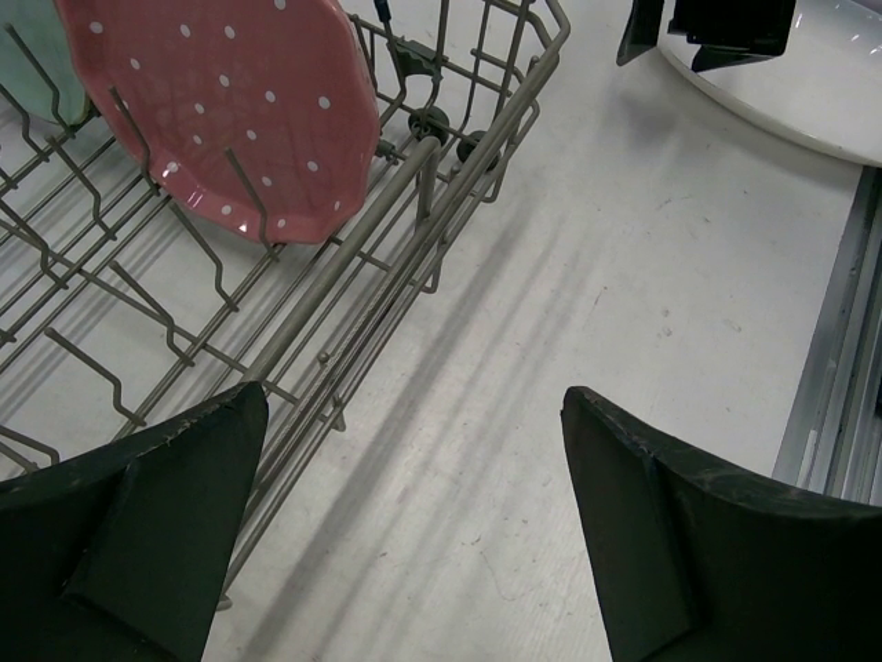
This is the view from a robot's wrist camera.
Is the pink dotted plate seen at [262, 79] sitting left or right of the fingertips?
left
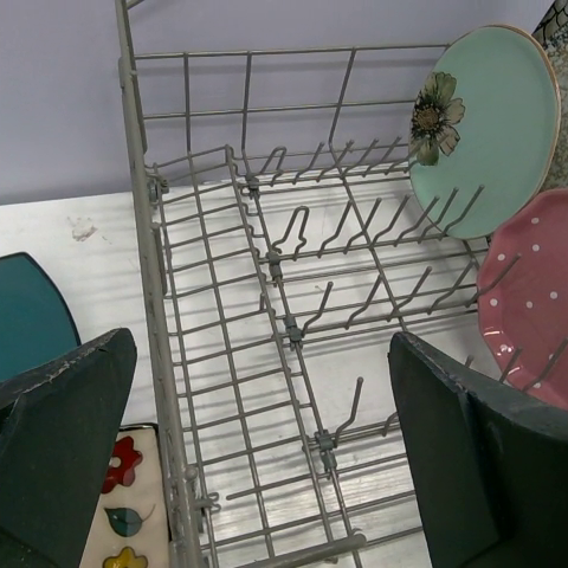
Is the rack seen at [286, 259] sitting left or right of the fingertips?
right
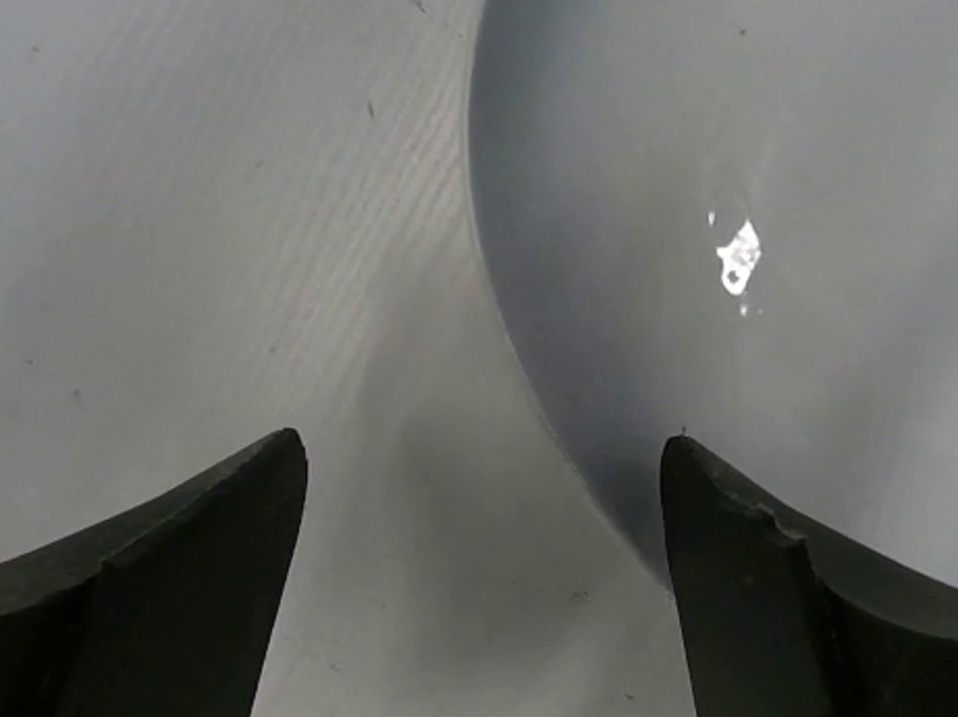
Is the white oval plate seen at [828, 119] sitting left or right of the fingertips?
right
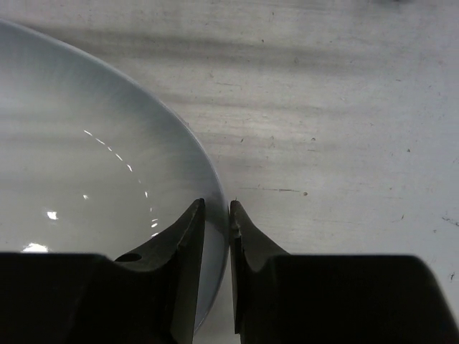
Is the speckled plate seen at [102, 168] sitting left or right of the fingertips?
left
